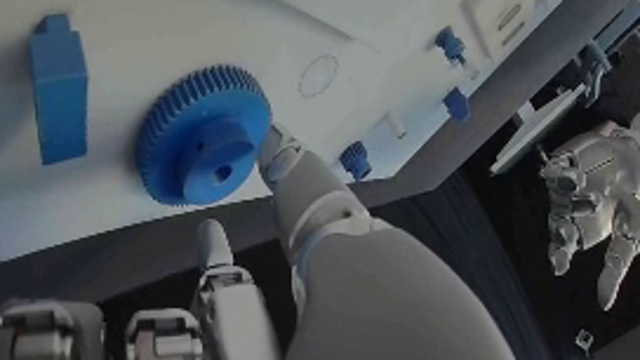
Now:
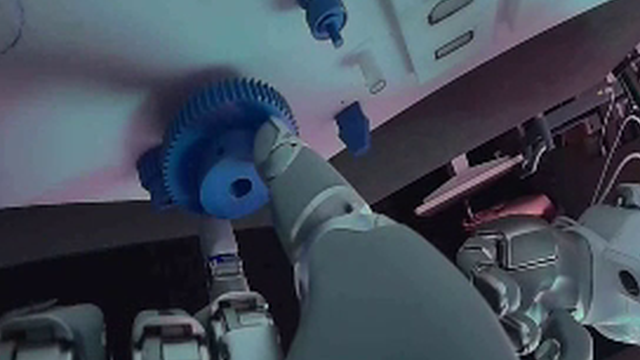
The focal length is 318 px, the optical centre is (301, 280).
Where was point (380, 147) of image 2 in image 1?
[472, 113]
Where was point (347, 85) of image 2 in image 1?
[455, 79]
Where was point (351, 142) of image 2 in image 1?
[457, 113]
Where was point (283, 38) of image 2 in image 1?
[424, 67]
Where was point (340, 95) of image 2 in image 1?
[449, 85]
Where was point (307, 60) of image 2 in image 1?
[435, 71]
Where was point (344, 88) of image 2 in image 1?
[453, 80]
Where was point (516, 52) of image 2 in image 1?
[552, 14]
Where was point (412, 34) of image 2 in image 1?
[490, 40]
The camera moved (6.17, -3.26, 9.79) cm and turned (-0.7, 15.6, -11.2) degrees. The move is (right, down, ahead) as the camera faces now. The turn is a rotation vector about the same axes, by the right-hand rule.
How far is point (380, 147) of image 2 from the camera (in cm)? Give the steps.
Match in image 1: (472, 113)
Lens distortion: too large to triangulate
Estimated depth: about 31.0 cm
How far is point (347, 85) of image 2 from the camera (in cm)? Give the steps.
Match in image 1: (455, 79)
Lens distortion: too large to triangulate
Estimated depth: about 16.6 cm
